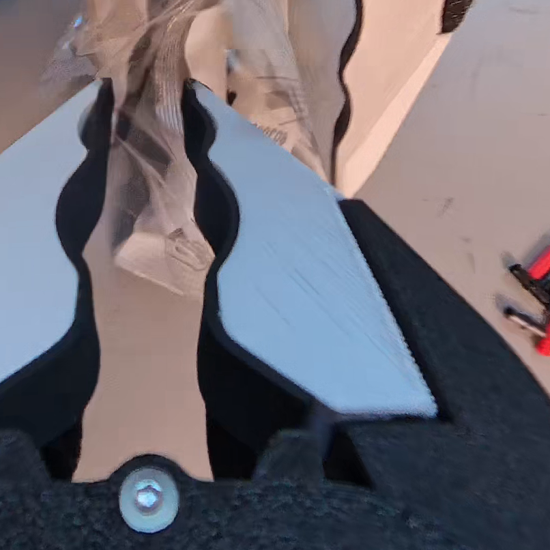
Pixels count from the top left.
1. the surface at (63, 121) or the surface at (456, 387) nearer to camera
surface at (456, 387)
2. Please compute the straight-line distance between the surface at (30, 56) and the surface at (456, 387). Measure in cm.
17.9
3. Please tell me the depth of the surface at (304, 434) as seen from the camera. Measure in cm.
6.8
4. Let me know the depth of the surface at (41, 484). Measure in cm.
5.5
